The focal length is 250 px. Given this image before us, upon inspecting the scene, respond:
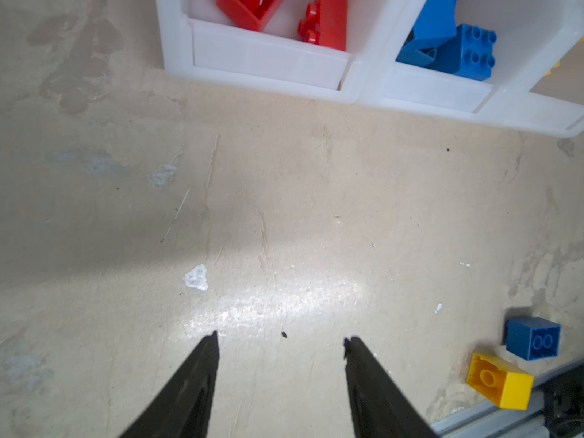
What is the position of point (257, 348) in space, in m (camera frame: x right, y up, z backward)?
(-0.027, -0.092, -0.188)

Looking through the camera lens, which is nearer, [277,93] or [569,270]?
[277,93]

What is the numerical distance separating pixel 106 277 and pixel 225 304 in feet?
0.254

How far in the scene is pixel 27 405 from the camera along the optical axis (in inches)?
5.69

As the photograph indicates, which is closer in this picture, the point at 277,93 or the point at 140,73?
the point at 140,73

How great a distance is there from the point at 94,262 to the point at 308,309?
15.2 centimetres

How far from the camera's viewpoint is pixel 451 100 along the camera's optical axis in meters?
0.182

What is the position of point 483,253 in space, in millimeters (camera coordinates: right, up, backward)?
(195, -32, -258)

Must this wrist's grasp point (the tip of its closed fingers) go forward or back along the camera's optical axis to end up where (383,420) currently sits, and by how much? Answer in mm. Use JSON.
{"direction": "back", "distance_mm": 31}

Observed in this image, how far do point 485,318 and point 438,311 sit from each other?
0.213 ft

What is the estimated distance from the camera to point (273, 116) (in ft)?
0.592

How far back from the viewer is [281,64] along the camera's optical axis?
0.141 m

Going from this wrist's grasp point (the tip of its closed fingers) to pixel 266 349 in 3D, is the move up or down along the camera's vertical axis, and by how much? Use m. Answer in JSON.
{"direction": "down", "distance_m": 0.045}

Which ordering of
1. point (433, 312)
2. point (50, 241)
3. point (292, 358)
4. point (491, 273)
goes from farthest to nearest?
point (491, 273) → point (433, 312) → point (292, 358) → point (50, 241)

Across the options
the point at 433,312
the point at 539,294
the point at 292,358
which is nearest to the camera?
the point at 292,358

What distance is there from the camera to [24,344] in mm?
142

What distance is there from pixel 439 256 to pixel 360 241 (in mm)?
89

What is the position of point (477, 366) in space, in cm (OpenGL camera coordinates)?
(18.6, -13.9, -25.8)

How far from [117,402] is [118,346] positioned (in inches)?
1.37

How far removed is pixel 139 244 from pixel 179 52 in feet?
0.363

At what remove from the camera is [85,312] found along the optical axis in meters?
0.151

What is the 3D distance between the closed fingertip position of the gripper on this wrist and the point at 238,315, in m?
0.095

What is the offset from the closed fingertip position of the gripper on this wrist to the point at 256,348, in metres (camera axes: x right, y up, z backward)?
(-0.024, -0.043, -0.093)

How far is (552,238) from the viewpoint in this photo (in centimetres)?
29.1

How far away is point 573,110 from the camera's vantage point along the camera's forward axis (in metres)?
0.216

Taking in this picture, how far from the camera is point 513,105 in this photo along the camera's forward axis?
196 mm

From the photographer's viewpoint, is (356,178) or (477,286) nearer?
(356,178)
